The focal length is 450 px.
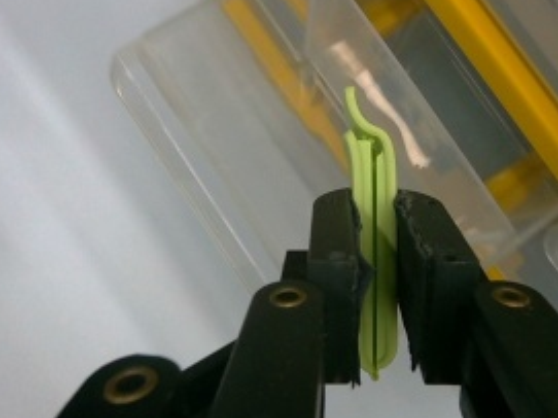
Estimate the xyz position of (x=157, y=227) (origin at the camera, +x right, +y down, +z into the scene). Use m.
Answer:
(-0.085, 0.013, 0.332)

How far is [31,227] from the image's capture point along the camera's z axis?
33.1 centimetres

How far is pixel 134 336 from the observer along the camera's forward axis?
1.051 feet

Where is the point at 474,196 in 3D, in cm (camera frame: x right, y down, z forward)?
(6.9, -0.4, 15.0)

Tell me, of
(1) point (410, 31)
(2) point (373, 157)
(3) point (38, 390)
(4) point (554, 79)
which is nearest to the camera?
(2) point (373, 157)

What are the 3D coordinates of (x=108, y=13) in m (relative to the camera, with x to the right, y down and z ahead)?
(-0.128, -0.149, 0.355)

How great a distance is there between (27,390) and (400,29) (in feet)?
1.065

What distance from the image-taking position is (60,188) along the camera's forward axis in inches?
13.19

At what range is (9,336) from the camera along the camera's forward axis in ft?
1.049

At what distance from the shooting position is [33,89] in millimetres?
346

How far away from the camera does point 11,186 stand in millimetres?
335

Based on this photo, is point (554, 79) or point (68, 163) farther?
point (68, 163)

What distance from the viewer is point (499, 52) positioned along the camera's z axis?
13.1 centimetres

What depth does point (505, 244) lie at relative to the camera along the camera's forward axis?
141mm

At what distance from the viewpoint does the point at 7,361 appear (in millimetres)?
317

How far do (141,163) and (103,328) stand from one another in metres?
0.116

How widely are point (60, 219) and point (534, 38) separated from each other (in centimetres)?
31.2

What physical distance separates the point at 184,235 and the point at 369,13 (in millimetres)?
196

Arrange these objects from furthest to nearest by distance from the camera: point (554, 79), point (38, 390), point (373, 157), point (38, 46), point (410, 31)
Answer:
point (38, 46) → point (38, 390) → point (410, 31) → point (554, 79) → point (373, 157)

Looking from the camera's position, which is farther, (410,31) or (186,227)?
(186,227)

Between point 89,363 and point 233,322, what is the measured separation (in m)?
0.097

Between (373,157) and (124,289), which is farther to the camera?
(124,289)
